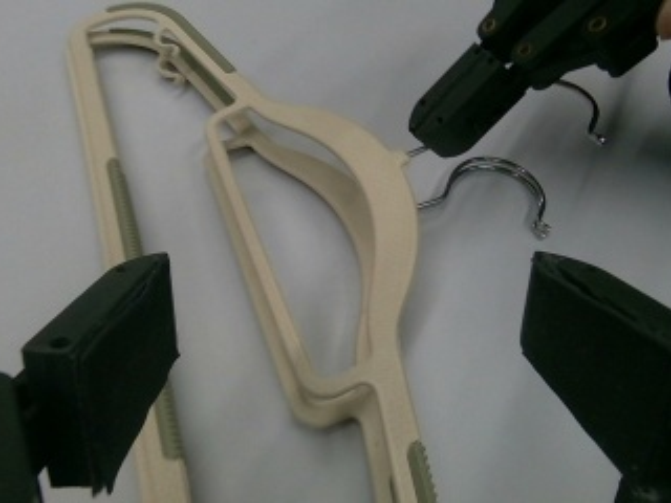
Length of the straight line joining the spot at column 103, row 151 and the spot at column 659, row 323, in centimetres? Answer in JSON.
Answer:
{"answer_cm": 24.9}
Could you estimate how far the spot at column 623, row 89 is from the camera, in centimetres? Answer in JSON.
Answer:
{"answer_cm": 28.7}
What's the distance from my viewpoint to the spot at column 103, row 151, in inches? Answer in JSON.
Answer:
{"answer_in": 9.3}
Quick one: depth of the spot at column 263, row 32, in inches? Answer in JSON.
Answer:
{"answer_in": 12.2}
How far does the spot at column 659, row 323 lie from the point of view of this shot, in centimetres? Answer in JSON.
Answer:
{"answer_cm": 7.2}
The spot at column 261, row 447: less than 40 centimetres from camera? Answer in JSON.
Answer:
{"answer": true}
